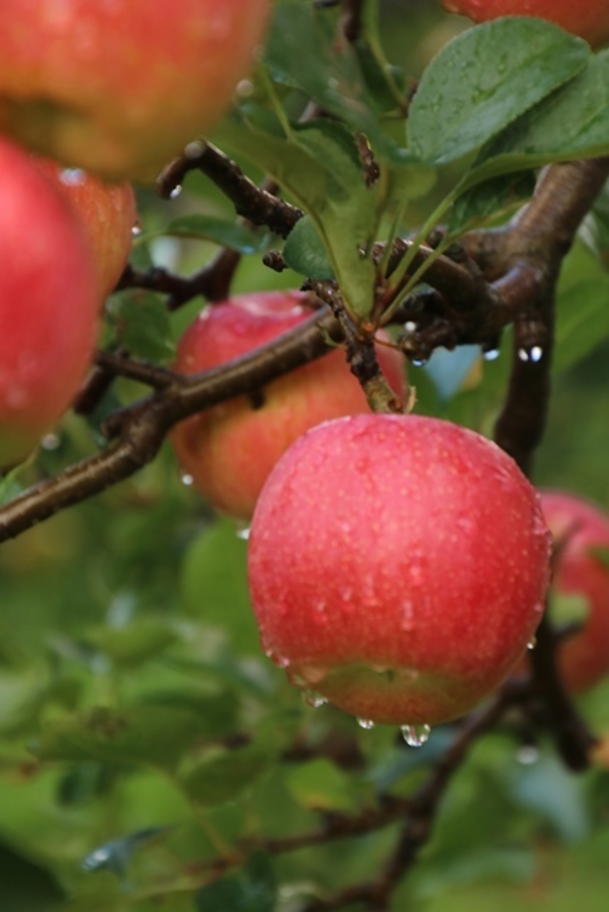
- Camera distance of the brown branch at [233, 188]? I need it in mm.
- around 598 millimeters
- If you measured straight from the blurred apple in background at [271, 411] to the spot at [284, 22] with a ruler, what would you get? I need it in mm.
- around 248 millimeters
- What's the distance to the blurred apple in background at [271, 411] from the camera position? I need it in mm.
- around 743 millimeters
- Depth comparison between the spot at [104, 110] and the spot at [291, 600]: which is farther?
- the spot at [291, 600]
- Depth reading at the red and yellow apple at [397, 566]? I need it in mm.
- around 568 millimeters
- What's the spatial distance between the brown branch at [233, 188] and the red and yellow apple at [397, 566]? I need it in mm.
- around 110 millimeters
